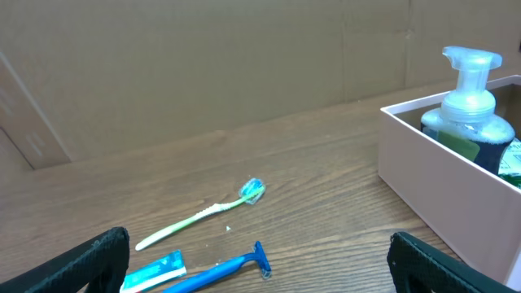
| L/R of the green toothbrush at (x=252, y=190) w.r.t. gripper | left |
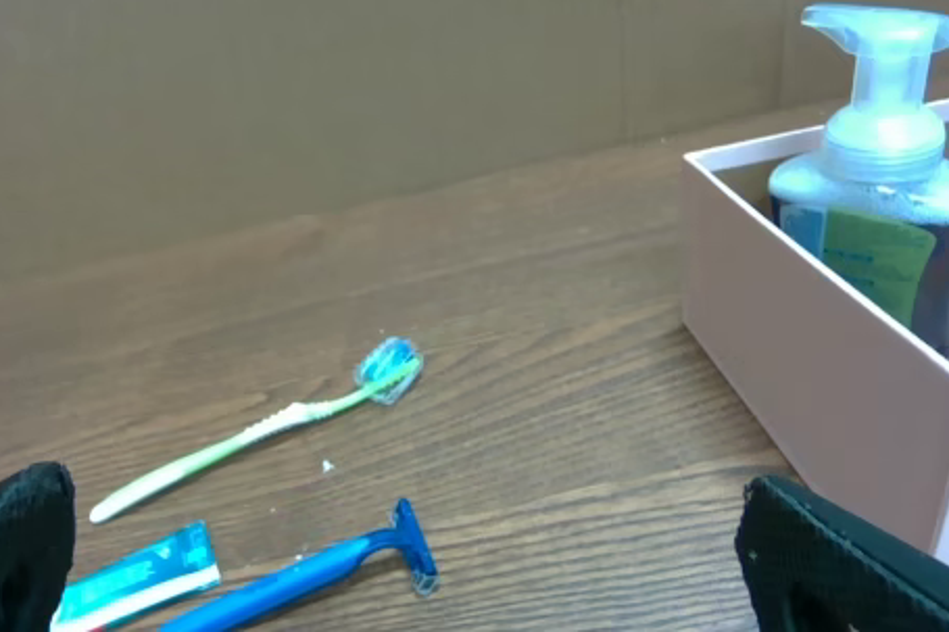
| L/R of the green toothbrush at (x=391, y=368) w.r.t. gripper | left |
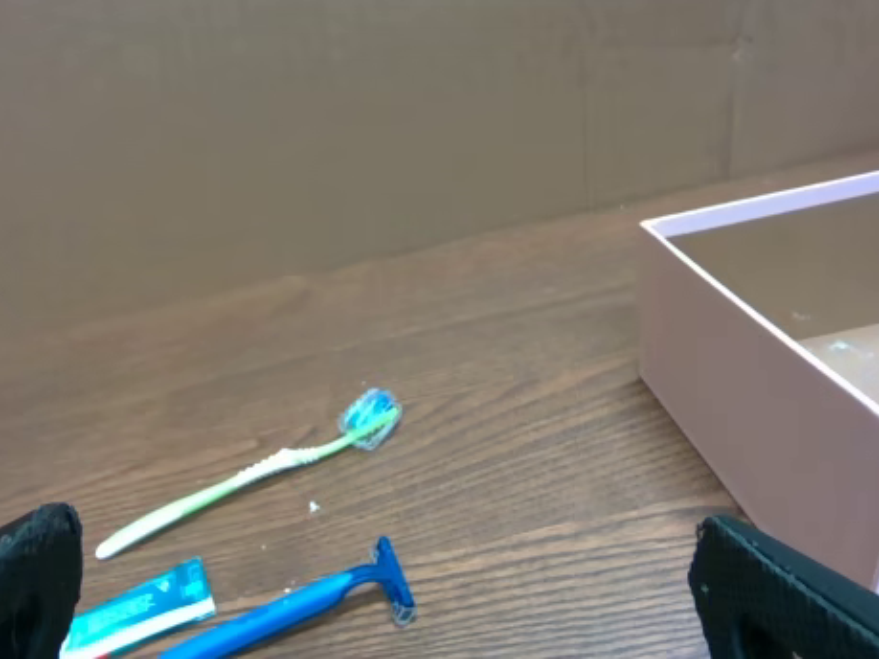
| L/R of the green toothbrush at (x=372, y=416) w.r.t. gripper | left |
